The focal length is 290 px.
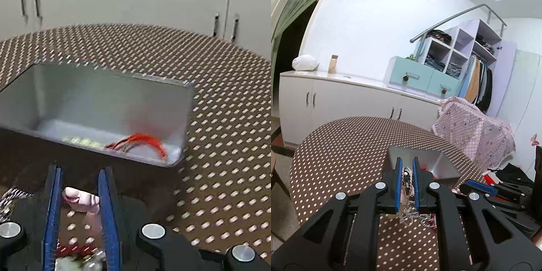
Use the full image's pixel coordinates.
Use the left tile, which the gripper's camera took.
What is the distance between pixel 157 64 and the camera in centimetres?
40.1

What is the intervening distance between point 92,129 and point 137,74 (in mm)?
72

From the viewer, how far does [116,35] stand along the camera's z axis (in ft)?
1.553

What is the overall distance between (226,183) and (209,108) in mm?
107

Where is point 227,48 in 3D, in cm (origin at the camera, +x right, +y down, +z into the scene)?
(15.7, -13.7, 45.6)

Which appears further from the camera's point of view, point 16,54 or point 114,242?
point 16,54

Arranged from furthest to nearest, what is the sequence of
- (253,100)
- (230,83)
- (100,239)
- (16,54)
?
1. (16,54)
2. (230,83)
3. (253,100)
4. (100,239)

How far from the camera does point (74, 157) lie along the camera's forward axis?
171 mm

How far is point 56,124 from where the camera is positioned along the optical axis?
280mm

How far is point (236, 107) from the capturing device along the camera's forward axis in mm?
327

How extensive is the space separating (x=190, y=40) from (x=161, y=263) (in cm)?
45.1

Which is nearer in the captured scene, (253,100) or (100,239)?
(100,239)

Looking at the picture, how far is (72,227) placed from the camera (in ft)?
0.651

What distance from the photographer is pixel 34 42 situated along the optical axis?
0.442 m

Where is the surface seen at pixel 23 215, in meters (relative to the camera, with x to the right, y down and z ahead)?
(-0.034, 0.026, 0.086)

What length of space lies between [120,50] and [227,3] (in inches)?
25.24

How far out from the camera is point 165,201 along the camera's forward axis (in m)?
0.178
